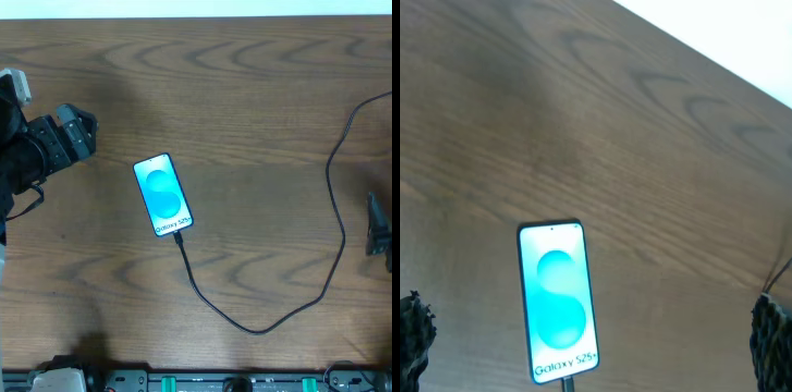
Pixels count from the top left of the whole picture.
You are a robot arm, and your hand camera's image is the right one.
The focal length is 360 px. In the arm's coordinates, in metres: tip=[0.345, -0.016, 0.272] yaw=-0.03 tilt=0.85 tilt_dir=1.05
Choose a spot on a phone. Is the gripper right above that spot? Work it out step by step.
Phone: at (558, 299)
Going straight down, the gripper lands at: (454, 299)
Offset right in the picture ≈ 0.102 m
Offset up in the picture ≈ 0.001 m
Picture right, in the arm's axes = (cos(yaw), sin(yaw)) = (cos(-0.03), sin(-0.03)) = (1.000, -0.030)
Picture up, in the arm's axes = (-sin(yaw), cos(yaw)) = (0.030, 1.000)
Move = offset right × picture right + offset up × picture up = 0.102 × (1.000, -0.030) + 0.001 × (0.030, 1.000) = (0.102, -0.002) m
New position = tip + move = (0.345, -0.016) + (0.102, -0.002) = (0.447, -0.018) m
Distance to move = √(0.102² + (-0.002)²) = 0.102 m
Lined up (within 0.02 m)? 0.102 ≥ 0.02, so no
